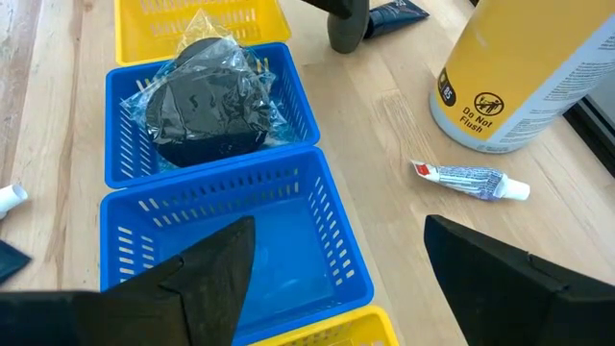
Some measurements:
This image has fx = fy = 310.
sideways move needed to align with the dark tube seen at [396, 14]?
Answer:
Something like 0.095 m to the right.
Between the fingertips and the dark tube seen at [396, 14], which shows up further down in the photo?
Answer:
In the photo, the fingertips appear further down.
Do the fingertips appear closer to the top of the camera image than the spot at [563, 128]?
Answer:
No.
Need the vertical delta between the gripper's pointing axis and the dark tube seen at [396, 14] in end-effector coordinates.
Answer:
Roughly 0.106 m up.
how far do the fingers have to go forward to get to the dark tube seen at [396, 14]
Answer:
0.319 m forward.
